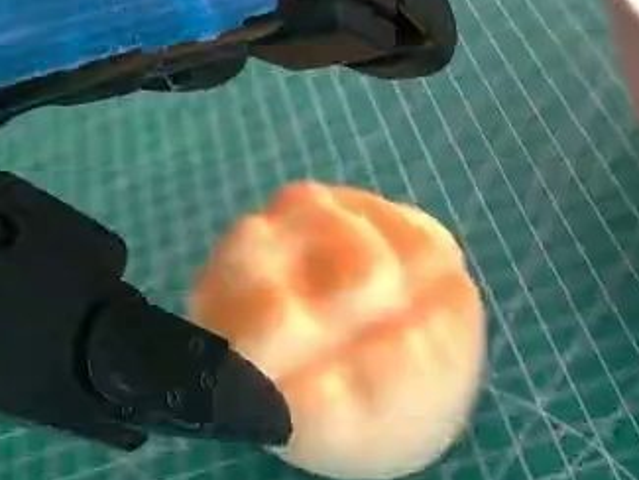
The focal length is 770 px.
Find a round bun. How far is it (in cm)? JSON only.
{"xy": [341, 288], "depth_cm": 17.4}
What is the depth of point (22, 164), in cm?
30.2
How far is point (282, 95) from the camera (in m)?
0.29
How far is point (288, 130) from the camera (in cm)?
27.8
